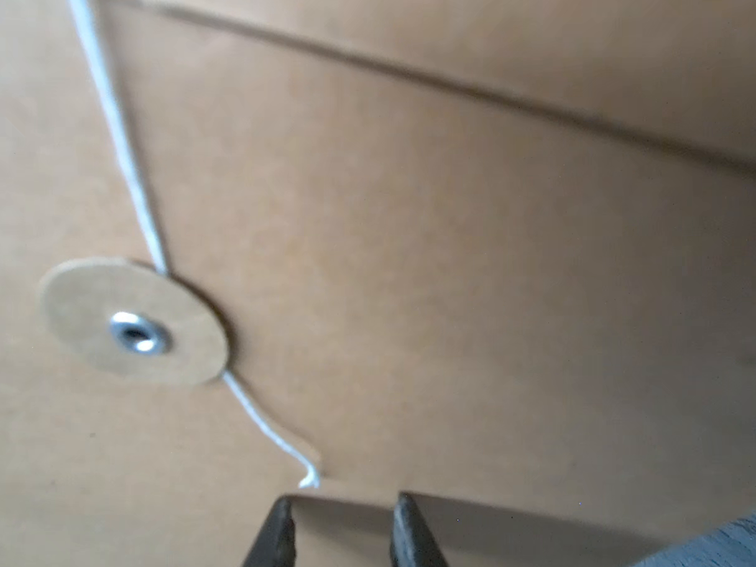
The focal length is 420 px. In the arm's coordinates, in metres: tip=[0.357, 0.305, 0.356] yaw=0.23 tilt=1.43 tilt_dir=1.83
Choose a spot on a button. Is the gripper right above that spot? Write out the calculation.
Button: at (135, 332)
Spot straight below the gripper: (348, 520)
Gap right in the image ~ -0.023 m
Gap up in the image ~ 0.001 m
Image right, in the arm's axes = (cos(yaw), sin(yaw)) = (cos(0.23), sin(0.23)) = (0.974, 0.228)
Image up, in the arm's axes = (-sin(yaw), cos(yaw)) = (-0.228, 0.974)
Move = gap right * image right + gap up * image up = -0.023 * (0.974, 0.228) + 0.001 * (-0.228, 0.974) = (-0.023, -0.004) m
Goal = tip + move = (0.357, 0.305) + (-0.023, -0.004) = (0.334, 0.301) m
Length of the move = sqrt((-0.023)**2 + (-0.004)**2) = 0.023 m
Lined up (within 0.02 m)? 0.023 >= 0.02, so no
